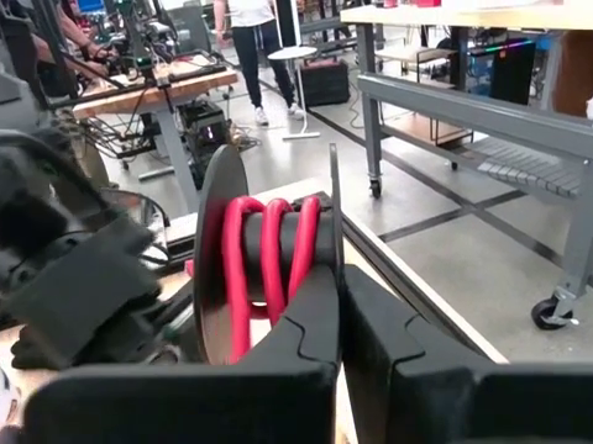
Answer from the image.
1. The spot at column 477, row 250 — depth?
About 1804 mm
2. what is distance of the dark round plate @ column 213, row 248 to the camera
About 116 mm
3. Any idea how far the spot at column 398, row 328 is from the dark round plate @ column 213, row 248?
About 64 mm
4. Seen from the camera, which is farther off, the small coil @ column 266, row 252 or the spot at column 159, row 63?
The spot at column 159, row 63
